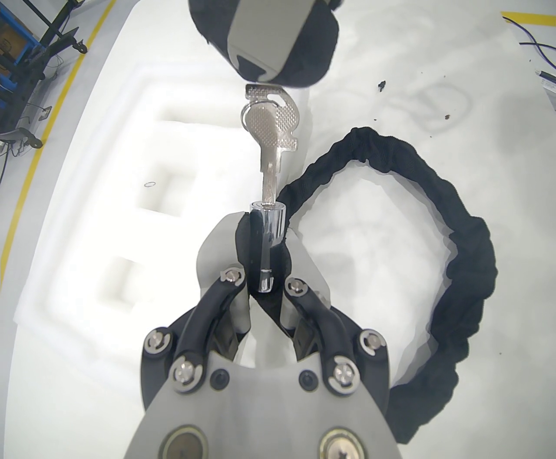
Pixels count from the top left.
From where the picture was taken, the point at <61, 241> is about 7.8 in away.
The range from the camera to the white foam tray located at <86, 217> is 7.9 in.
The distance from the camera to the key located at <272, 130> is 3.9 in.
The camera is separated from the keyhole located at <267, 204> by 4.5 in.
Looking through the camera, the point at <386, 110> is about 8.1 in away.
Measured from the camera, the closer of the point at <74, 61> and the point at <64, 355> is the point at <64, 355>.
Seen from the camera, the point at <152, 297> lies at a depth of 6.7 in.
